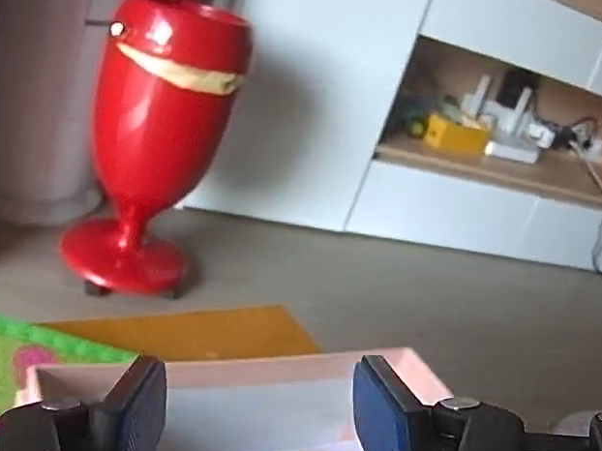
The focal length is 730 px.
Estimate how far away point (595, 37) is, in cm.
180.8
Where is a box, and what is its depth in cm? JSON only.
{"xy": [215, 370], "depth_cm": 31.5}
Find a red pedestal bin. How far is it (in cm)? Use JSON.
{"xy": [171, 100], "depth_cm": 115.7}
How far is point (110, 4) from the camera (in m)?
1.305
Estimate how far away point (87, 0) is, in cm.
129.1
